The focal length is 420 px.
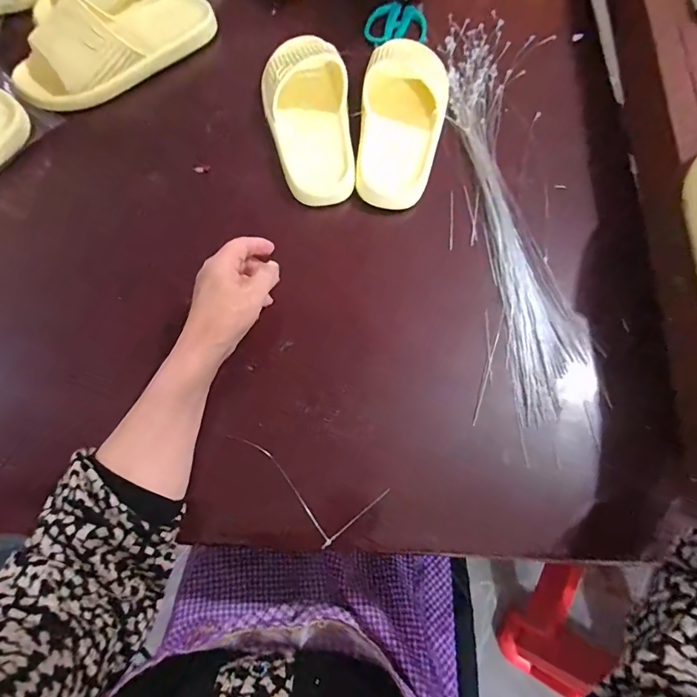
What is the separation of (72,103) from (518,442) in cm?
64.7

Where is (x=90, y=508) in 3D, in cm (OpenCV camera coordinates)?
(-18.6, 11.5, 30.4)

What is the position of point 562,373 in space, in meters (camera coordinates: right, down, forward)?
(0.216, 0.025, 0.426)

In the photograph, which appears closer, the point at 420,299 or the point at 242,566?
the point at 420,299

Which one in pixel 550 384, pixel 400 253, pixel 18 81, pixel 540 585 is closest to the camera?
pixel 550 384

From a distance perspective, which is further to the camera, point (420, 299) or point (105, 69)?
point (105, 69)

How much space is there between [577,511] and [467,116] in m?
0.478

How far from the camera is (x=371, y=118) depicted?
1.640 ft

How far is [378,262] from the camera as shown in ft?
1.555

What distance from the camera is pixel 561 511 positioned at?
385 mm

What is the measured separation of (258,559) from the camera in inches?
22.35

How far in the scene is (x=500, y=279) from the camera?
46.0cm

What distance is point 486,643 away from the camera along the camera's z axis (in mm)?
1021

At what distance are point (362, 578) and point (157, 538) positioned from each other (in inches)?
13.26

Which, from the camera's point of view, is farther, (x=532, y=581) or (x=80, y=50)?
(x=532, y=581)

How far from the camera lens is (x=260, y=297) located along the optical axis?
0.385 metres

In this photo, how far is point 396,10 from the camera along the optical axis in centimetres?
60.9

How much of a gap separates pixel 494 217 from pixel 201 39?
466mm

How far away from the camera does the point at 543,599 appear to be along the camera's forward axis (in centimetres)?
95.3

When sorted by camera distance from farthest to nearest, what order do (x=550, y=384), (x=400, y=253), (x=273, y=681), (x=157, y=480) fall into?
(x=400, y=253) → (x=550, y=384) → (x=157, y=480) → (x=273, y=681)

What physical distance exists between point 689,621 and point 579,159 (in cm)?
49.5

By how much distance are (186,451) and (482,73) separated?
59.9 cm

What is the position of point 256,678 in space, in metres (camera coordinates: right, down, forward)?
(-0.057, 0.202, 0.259)
